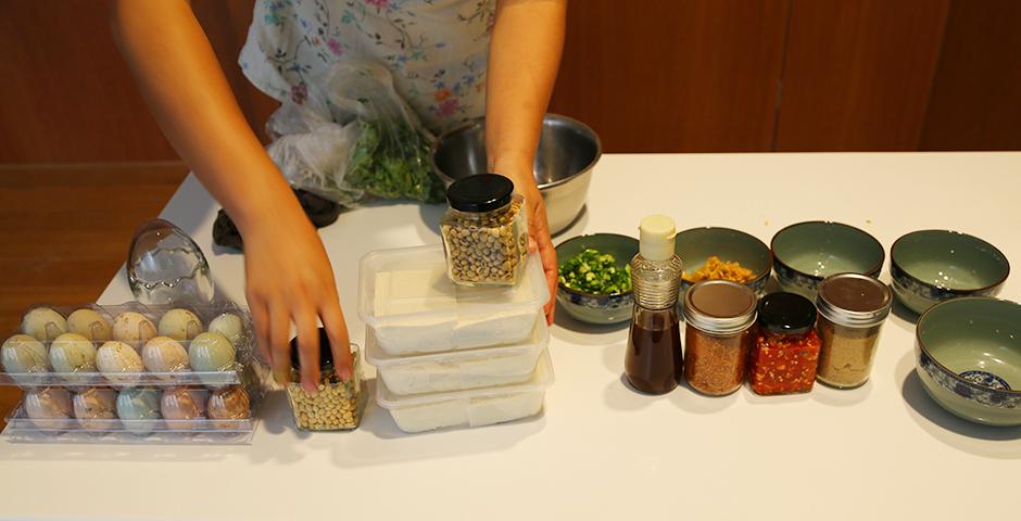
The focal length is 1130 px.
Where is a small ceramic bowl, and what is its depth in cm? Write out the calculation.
Location: (944, 268)
Edge pixels: (890, 270), (1009, 265)
Span in pixels = sqrt((1009 - 890)^2 + (270 - 265)^2) = 119 px
Actual span: about 11.7 cm
Distance from the camera = focal length * actual span / span in pixels = 1130 * 11.7 / 119 = 111.1 cm
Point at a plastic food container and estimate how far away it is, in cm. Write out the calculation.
Location: (443, 304)
Edge pixels: (358, 293), (541, 313)
Span in pixels = sqrt((541 - 358)^2 + (313 - 293)^2) = 184 px
Actual span: about 15.4 cm
Distance from the camera = focal length * actual span / span in pixels = 1130 * 15.4 / 184 = 94.6 cm
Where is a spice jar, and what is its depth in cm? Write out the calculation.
Location: (717, 335)
Edge pixels: (713, 394), (722, 280)
Span in pixels = sqrt((722 - 713)^2 + (394 - 280)^2) = 114 px
Actual span: about 9.9 cm
Distance from the camera = focal length * actual span / span in pixels = 1130 * 9.9 / 114 = 98.1 cm
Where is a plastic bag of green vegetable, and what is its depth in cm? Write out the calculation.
Location: (354, 139)
Edge pixels: (278, 111), (443, 187)
Span in pixels = sqrt((443 - 278)^2 + (187 - 111)^2) = 182 px
Actual span: about 21.1 cm
Distance from the camera = focal length * actual span / span in pixels = 1130 * 21.1 / 182 = 131.0 cm
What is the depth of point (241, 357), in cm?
99.6
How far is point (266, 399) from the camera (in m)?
1.038
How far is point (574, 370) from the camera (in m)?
1.051
